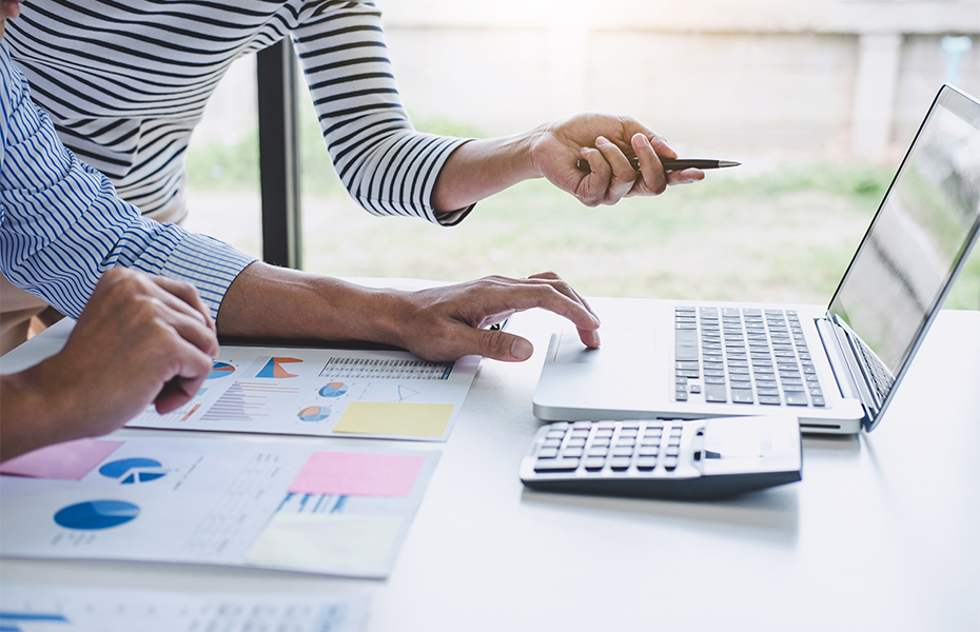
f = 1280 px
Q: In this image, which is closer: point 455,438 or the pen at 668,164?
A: Point 455,438.
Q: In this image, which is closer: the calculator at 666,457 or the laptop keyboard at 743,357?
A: The calculator.
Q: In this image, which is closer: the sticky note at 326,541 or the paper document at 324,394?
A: The sticky note.
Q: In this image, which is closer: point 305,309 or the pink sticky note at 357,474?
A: The pink sticky note at 357,474.
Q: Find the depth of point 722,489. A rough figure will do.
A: 29 in.
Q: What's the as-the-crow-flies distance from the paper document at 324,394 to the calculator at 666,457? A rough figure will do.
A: 10 in.
